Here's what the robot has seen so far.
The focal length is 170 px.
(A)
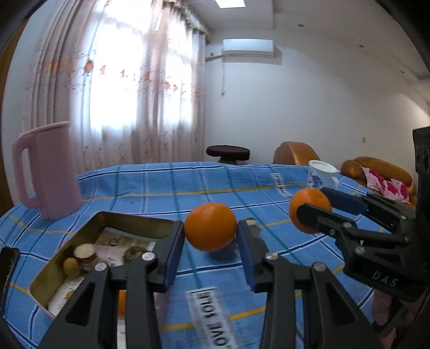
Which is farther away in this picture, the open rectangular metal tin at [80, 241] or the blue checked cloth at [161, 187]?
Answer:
the blue checked cloth
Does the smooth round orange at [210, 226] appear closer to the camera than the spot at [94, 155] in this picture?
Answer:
yes
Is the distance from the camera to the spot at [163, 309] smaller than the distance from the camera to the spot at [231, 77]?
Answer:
yes
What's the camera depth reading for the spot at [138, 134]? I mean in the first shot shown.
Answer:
129.7 centimeters
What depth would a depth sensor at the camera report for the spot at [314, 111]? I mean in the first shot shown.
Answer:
203.1 centimeters
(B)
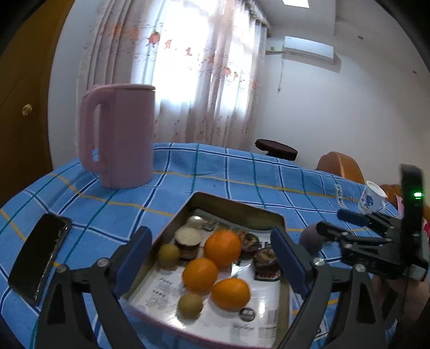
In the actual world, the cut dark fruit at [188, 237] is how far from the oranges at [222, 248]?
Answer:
4.4 centimeters
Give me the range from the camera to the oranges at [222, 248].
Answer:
17.6 centimeters
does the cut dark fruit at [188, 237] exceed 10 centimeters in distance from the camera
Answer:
yes
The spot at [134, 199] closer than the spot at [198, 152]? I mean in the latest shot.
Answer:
yes
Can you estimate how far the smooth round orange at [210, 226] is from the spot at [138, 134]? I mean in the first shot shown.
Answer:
142.4 centimeters
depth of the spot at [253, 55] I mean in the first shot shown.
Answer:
198.2 centimeters
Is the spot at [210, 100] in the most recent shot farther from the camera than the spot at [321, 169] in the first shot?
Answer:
yes
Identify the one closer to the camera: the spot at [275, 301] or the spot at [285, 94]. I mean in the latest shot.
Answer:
the spot at [275, 301]
